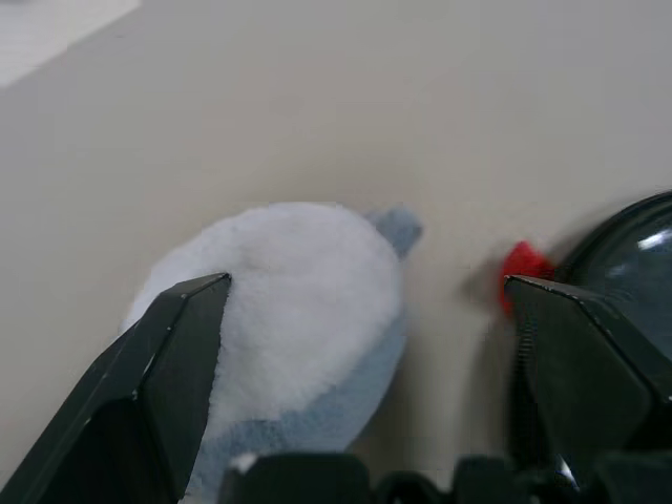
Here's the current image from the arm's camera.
Note to self: check how much farther point <665, 226> is from the camera than the plush charm at <284, 327>. I need it in inches. Tell me briefly.

Approximately 1.3 inches.

Where along the depth axis is point <449, 394>, counting from the camera, in inches? Tell me briefly.

Estimated at 5.1 inches.

Give me the depth of point <362, 334>. I need it in inches. Tell me briefly.

4.0 inches.

Out of point <616, 337> and point <344, 250>, which one is the farther away? Tell me briefly.

The farther one is point <344, 250>.

distance from camera to point <329, 278>, in inches? Tell me briefly.

4.2 inches from the camera.

In this picture, how far from the camera is point <206, 316>, in inches? Tell me briefly.

Maybe 3.4 inches.

